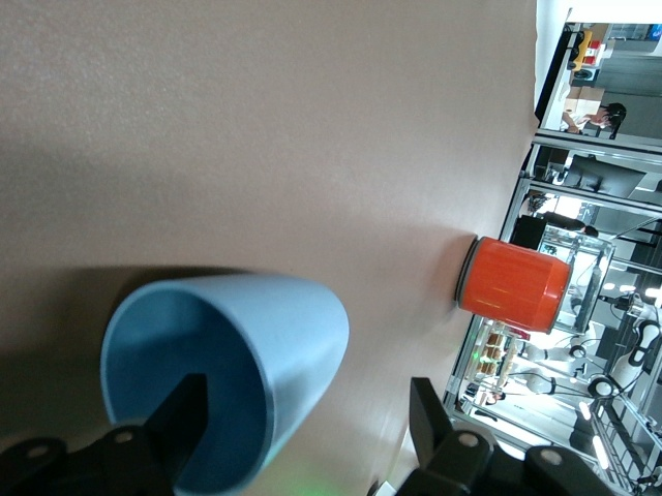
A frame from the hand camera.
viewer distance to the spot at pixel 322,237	290 mm
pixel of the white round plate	No white round plate in this image
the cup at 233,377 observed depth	202 mm
